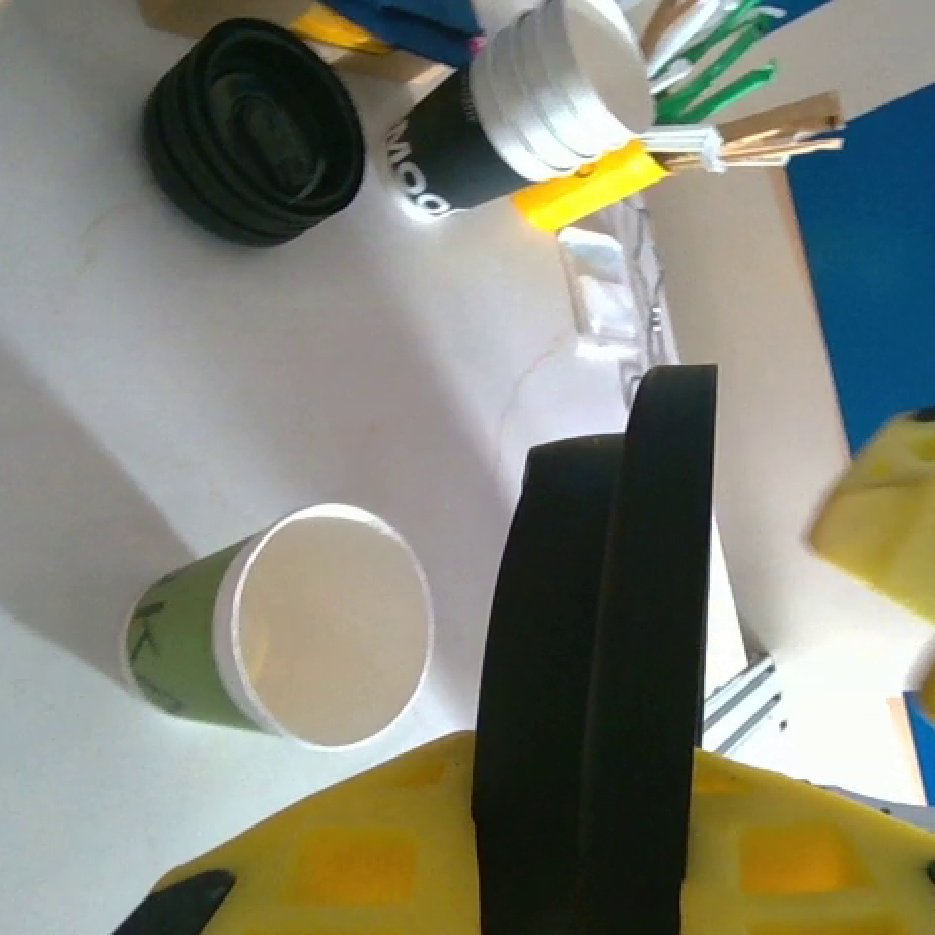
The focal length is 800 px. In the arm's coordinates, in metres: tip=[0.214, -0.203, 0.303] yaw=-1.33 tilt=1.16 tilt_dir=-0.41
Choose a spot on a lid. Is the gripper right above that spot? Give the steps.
Lid: pixel (266, 138)
Spot straight below the gripper: left of the picture
Error right in the picture: about 0.068 m
Error up in the picture: about 0.291 m
Picture right, in the arm's axes = (cos(yaw), sin(yaw)) = (cos(-1.33), sin(-1.33)) = (0.238, -0.971)
Picture up, in the arm's axes = (-sin(yaw), cos(yaw)) = (0.971, 0.238)
Move = error right * picture right + error up * picture up = 0.068 * (0.238, -0.971) + 0.291 * (0.971, 0.238) = (0.299, 0.003) m
New position = tip + move = (0.214, -0.203) + (0.299, 0.003) = (0.513, -0.200) m
Length of the move = sqrt(0.299^2 + 0.003^2) = 0.299 m
Lined up (within 0.02 m)? 0.299 >= 0.02, so no
